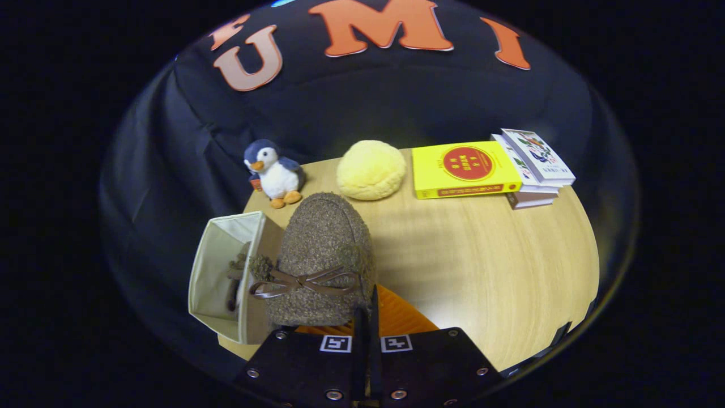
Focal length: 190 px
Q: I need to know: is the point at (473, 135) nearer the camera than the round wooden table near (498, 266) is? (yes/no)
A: no
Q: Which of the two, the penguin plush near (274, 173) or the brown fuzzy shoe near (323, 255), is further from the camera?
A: penguin plush
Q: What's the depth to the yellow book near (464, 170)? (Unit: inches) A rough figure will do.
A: 15
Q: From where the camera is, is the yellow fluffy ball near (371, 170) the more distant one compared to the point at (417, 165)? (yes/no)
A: no
